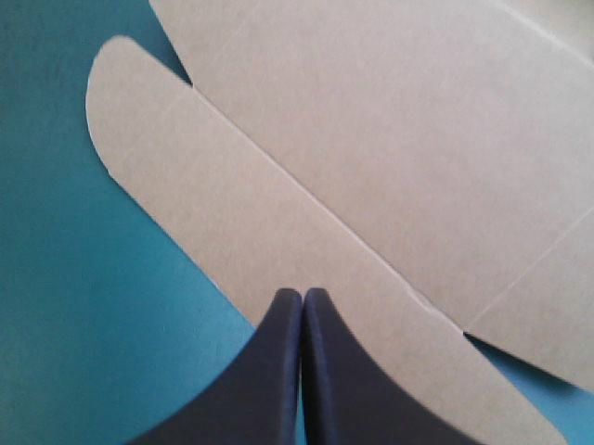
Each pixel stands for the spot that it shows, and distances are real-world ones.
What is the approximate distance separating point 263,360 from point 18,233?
1.127ft

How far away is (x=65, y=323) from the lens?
0.332 meters

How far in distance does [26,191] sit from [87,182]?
4.9 cm

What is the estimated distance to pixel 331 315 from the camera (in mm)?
102

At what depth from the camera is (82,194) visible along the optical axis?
14.33 inches

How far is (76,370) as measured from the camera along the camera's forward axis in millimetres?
321

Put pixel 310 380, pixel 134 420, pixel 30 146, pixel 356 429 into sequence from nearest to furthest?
pixel 356 429, pixel 310 380, pixel 134 420, pixel 30 146

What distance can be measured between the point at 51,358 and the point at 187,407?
12.23 inches

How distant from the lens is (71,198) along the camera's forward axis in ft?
1.191

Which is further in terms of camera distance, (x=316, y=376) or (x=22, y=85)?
(x=22, y=85)

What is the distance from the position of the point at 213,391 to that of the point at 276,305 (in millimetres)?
35

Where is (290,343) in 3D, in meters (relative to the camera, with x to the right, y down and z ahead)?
(-0.001, 0.028, 0.090)

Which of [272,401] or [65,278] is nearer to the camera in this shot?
[272,401]

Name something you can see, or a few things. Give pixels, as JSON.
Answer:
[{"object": "lid panel", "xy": [391, 120]}]

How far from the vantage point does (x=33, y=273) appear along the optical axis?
0.346m

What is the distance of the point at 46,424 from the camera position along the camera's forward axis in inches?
12.24

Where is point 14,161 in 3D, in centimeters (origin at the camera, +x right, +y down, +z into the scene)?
(-22.8, -3.2, 37.5)

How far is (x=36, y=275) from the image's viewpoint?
1.133 feet
